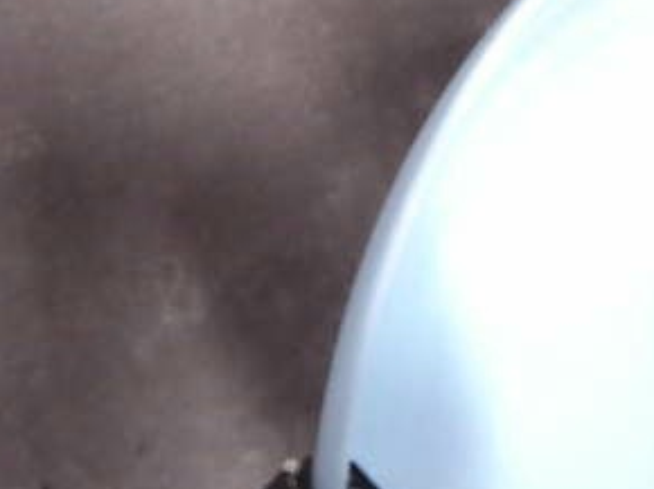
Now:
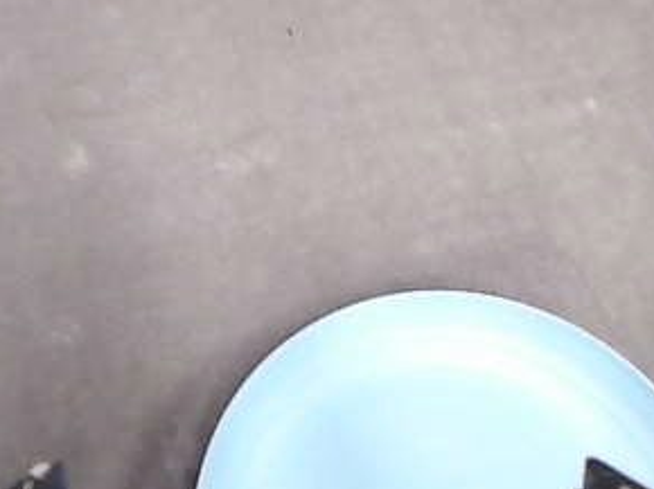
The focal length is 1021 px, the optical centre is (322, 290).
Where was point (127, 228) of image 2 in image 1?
[94, 0]
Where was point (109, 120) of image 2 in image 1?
out of view
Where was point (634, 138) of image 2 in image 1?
out of view
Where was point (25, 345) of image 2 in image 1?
out of view
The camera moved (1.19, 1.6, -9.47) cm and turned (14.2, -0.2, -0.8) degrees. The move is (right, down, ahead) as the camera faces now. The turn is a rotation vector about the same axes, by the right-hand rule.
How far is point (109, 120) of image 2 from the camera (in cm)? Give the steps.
Match in image 1: out of view, so can't triangulate
Depth by eye ≈ 48.3 cm
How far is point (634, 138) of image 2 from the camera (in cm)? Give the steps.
Match in image 1: out of view, so can't triangulate
Depth by eye ≈ 51.3 cm
